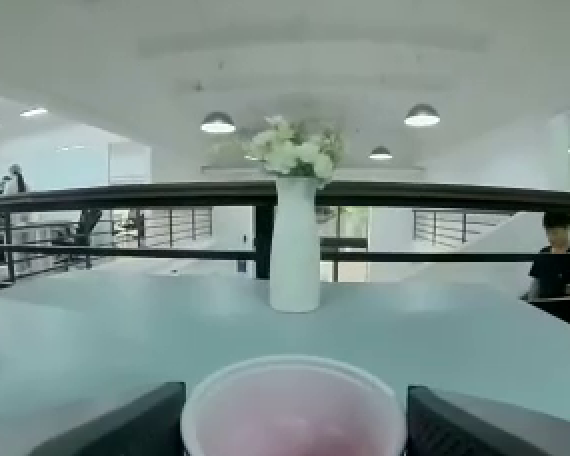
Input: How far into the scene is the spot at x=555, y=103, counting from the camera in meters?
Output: about 2.7 m
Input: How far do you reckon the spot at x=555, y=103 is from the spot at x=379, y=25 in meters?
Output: about 2.4 m
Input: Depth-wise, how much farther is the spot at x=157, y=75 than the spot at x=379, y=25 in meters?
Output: about 1.3 m
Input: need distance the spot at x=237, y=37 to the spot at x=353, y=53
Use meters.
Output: about 1.8 m
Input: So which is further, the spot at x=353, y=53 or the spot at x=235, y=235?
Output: the spot at x=235, y=235
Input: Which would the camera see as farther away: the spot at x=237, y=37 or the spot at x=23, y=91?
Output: the spot at x=237, y=37
